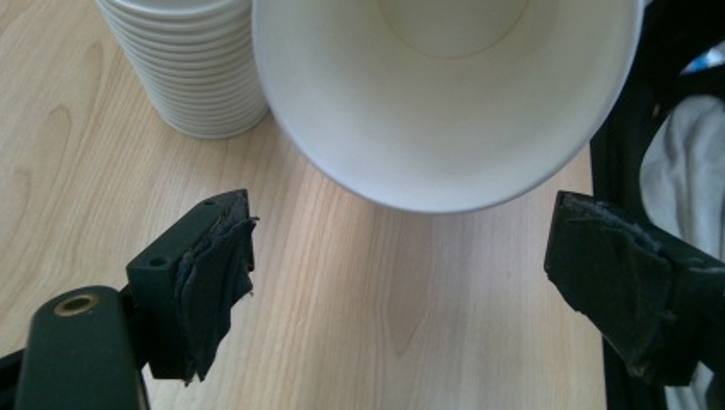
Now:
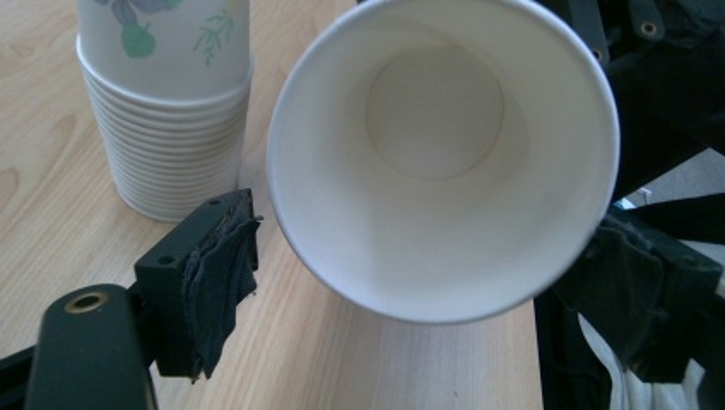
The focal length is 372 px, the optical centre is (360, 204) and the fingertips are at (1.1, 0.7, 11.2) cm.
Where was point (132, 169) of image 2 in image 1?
[165, 91]
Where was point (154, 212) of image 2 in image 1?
[197, 131]
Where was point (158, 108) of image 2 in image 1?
[169, 19]
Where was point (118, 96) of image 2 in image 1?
[129, 12]
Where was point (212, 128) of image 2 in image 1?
[230, 36]
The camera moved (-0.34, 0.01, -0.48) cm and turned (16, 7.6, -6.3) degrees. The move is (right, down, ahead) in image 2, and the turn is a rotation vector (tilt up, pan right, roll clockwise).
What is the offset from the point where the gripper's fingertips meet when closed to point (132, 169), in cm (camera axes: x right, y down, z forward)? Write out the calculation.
Match in image 1: (165, 91)
Lens distortion: small
Without the rotation = (165, 91) rotated by (-16, -7.6, 6.3) degrees = (119, 170)
Shift in x = 119 - 132 = -13 px
Pixels from centre = 119 - 360 = -241 px
Depth = (focal length * move right - pixels from centre * move ahead) / shift = (372 * (-0.34) - (-241) * (-0.48)) / (-13) = (-126.48 - 115.68) / (-13) = -242.16 / (-13) = 18.6 cm
Right of the camera = (x - centre x) * depth / focal length = (132 - 360) * 18.6 / 372 = -11.4 cm
Down from the camera = (y - centre y) * depth / focal length = (169 - 204) * 18.6 / 372 = -1.8 cm
From the fingertips = (right, down, depth) - fingertips = (-11.4, -1.8, 18.6) - (1.1, 0.7, 11.2) = (-12.5, -2.5, 7.4) cm
Would the fingertips close on that exact spot? no
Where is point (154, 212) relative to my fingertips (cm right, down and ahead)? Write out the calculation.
Match in image 1: (197, 131)
Lens distortion: small
Without the rotation = (197, 131) rotated by (-16, -7.6, 6.3) degrees = (143, 213)
Shift in x = 143 - 154 = -11 px
Pixels from centre = 143 - 360 = -217 px
Depth = (focal length * move right - pixels from centre * move ahead) / shift = (372 * (-0.34) - (-217) * (-0.48)) / (-11) = (-126.48 - 104.16) / (-11) = -230.64 / (-11) = 21.0 cm
Right of the camera = (x - centre x) * depth / focal length = (154 - 360) * 21.0 / 372 = -11.6 cm
Down from the camera = (y - centre y) * depth / focal length = (212 - 204) * 21.0 / 372 = 0.5 cm
From the fingertips = (right, down, depth) - fingertips = (-11.6, 0.5, 21.0) - (1.1, 0.7, 11.2) = (-12.7, -0.2, 9.8) cm
Would the fingertips close on that exact spot? no
